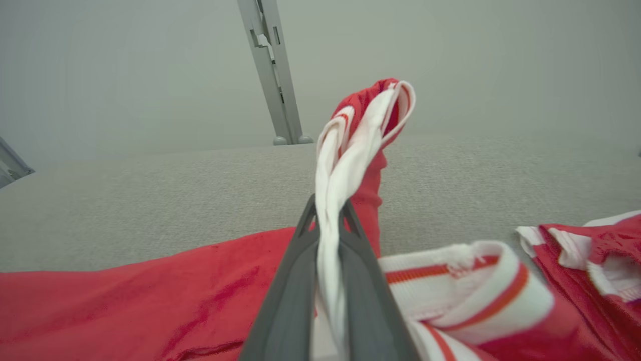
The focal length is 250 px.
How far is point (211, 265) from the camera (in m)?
0.197
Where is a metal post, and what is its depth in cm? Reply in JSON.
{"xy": [270, 70], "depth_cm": 58.4}
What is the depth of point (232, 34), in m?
0.541
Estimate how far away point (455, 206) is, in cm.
22.5
